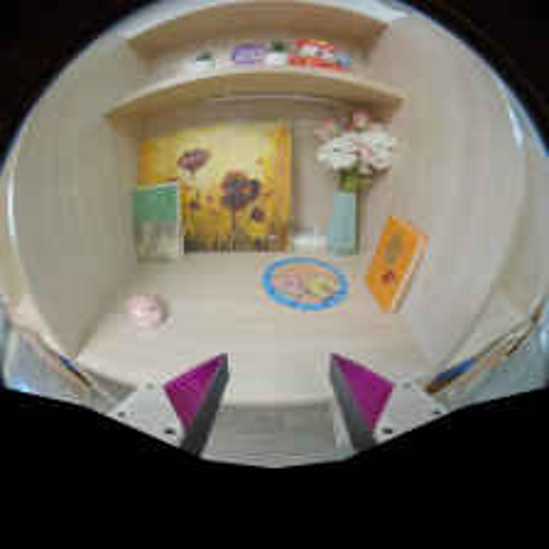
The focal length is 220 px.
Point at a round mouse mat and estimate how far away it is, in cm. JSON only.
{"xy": [305, 283], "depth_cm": 53.5}
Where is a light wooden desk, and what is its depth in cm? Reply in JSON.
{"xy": [246, 344], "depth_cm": 37.9}
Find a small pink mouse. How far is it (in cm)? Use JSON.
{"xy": [148, 312], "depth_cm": 38.9}
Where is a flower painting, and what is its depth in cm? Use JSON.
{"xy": [236, 187], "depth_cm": 57.8}
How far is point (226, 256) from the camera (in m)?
0.641
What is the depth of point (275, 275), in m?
0.558
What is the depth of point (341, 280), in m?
0.546
